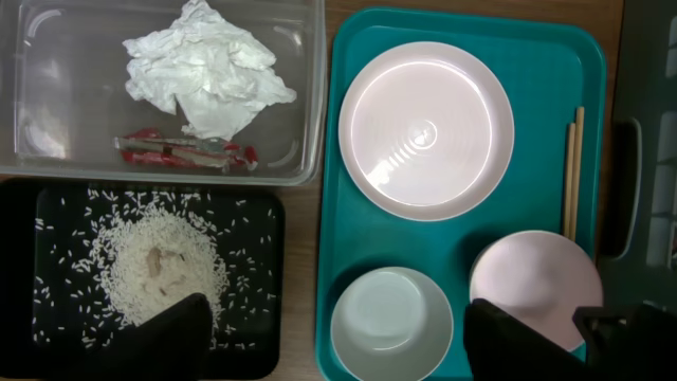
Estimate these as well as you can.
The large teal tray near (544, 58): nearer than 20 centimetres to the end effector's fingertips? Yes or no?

No.

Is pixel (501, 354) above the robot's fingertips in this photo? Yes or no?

No.

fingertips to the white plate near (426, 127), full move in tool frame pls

Right 9.6 centimetres, down 3.1 centimetres and forward 29.8 centimetres.

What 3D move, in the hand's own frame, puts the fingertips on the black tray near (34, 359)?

Left 31.3 centimetres, down 23.6 centimetres and forward 16.7 centimetres.

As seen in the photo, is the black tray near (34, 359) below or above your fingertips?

Below.

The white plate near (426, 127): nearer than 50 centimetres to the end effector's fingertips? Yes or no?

Yes.

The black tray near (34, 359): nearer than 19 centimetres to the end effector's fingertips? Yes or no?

No.

